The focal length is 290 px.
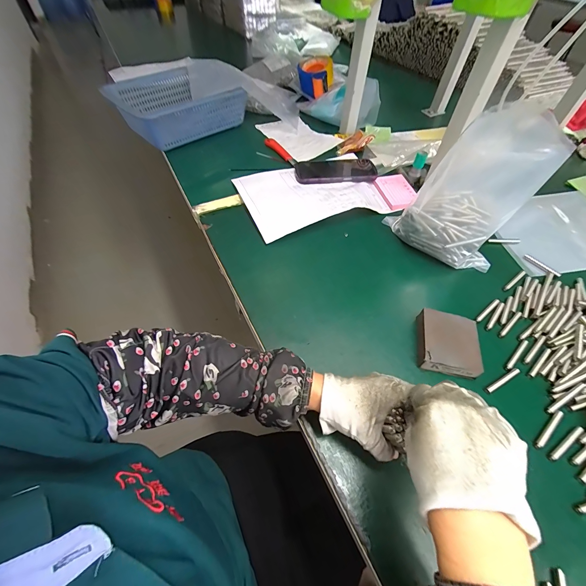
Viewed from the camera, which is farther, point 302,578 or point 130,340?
point 302,578

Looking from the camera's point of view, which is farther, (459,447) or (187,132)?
(187,132)

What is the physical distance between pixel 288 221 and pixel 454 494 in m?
0.485

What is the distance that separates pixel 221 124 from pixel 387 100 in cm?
92.2

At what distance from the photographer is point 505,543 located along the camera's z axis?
17.3 cm

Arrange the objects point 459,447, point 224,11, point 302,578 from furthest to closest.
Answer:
point 224,11
point 302,578
point 459,447

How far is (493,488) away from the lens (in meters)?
0.183

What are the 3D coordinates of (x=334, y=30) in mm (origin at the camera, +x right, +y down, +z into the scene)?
(203, -1275, 1407)

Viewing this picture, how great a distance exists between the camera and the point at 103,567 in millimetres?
157

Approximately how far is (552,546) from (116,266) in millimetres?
1972

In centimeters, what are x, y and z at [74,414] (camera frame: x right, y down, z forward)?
(-15.8, 8.8, 20.9)

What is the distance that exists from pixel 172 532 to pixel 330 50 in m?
1.621

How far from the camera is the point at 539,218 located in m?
0.562

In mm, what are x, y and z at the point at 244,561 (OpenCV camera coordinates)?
(-60, 332, 357)

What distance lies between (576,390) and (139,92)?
1.029 meters

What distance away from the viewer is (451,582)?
16.3 centimetres

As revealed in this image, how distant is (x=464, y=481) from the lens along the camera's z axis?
185 millimetres

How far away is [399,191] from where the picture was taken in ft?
1.986

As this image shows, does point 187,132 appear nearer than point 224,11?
Yes

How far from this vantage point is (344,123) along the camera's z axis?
73.8 cm

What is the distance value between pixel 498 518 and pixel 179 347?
0.283 m

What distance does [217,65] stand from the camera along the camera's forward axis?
2.461 ft

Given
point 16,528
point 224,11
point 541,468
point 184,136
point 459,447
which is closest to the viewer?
point 16,528
